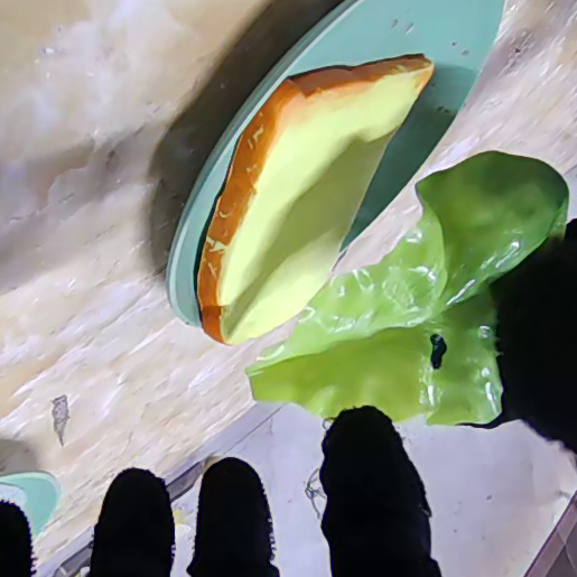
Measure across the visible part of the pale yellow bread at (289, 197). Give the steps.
Real size ~ 12.7 cm
Edges: (217, 338), (356, 67)
Size in the image = sqrt((356 - 217)**2 + (338 - 67)**2) = 305 px
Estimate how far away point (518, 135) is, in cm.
52.3
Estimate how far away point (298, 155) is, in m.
0.222
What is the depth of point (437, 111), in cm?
29.5
